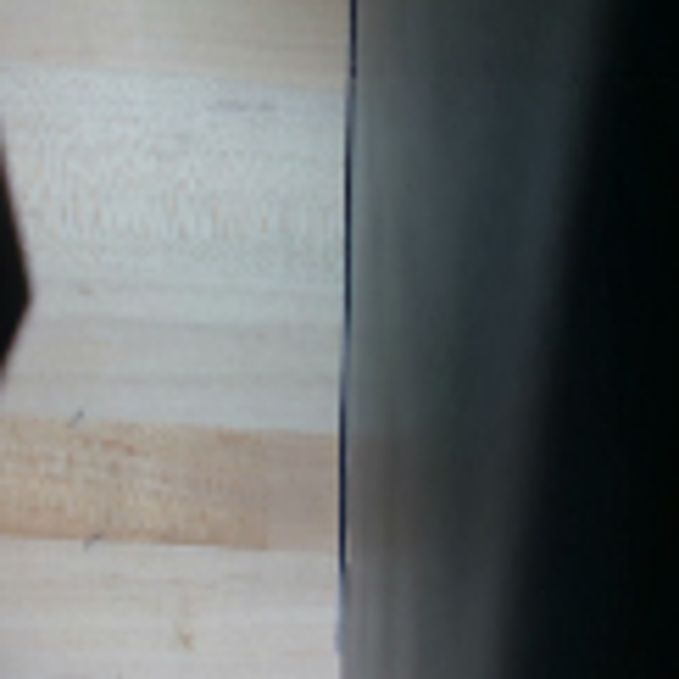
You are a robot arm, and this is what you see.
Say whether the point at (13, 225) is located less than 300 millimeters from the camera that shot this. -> Yes.
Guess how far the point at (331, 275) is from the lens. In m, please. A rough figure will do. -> 0.17 meters.
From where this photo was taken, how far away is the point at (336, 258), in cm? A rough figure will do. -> 17 centimeters.
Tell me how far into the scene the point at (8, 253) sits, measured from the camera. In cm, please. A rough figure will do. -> 17 centimeters.
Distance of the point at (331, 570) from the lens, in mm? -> 214 millimeters.
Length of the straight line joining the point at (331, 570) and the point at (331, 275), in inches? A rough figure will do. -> 3 inches.
